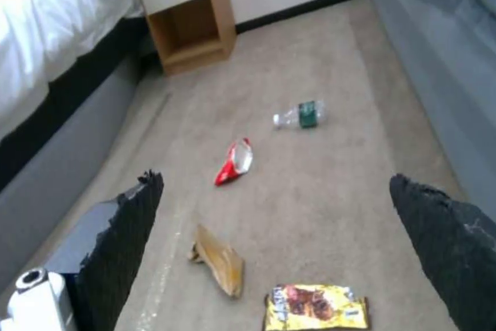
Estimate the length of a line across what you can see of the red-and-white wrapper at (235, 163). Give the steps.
Actual size ≈ 7.3 cm
Opposite edges: (226, 159), (248, 169)
Size in pixels = √((248 - 226)² + (169 - 159)²) = 24 px
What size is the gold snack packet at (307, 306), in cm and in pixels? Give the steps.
Actual size ≈ 19.4 cm
Opposite edges: (266, 308), (367, 305)
Size in pixels = √((367 - 266)² + (308 - 305)²) = 101 px
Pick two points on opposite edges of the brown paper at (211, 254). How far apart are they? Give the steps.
Actual size ≈ 14.8 cm
Opposite edges: (195, 239), (242, 282)
Size in pixels = √((242 - 195)² + (282 - 239)²) = 64 px
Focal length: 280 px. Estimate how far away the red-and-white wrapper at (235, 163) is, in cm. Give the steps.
Depth = focal length × actual size / size in pixels = 280 × 7.3 / 24 = 85.2 cm
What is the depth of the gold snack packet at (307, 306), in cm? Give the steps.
Depth = focal length × actual size / size in pixels = 280 × 19.4 / 101 = 53.8 cm
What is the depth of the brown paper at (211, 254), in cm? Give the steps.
Depth = focal length × actual size / size in pixels = 280 × 14.8 / 64 = 64.8 cm
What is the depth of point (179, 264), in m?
0.72
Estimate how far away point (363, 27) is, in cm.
132.3
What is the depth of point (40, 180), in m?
0.92
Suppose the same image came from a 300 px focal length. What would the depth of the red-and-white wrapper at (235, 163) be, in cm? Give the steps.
Depth = focal length × actual size / size in pixels = 300 × 7.3 / 24 = 91.2 cm
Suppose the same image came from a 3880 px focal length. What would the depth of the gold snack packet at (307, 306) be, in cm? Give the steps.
Depth = focal length × actual size / size in pixels = 3880 × 19.4 / 101 = 745.3 cm
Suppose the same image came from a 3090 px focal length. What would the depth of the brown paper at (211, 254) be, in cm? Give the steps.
Depth = focal length × actual size / size in pixels = 3090 × 14.8 / 64 = 714.6 cm
